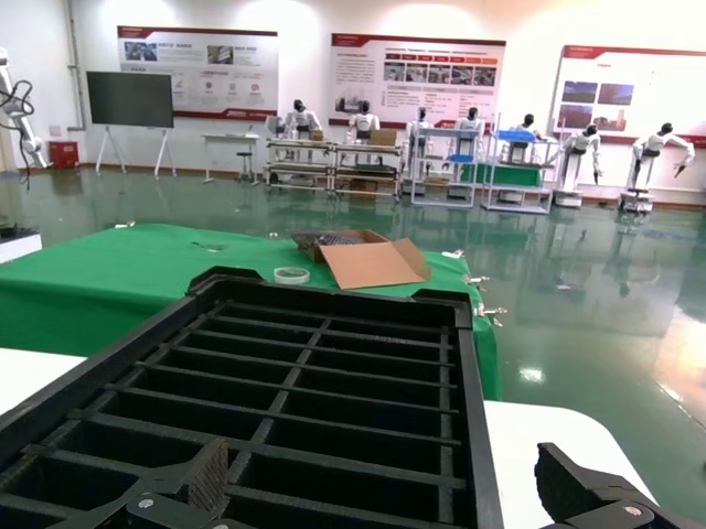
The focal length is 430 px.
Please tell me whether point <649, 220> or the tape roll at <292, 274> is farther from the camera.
point <649, 220>
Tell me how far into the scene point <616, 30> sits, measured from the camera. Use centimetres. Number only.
569.7
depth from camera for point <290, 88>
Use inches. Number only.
260.2
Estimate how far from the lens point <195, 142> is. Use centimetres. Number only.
716.9
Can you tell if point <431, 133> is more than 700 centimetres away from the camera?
no
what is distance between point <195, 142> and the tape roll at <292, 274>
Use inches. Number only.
271.7
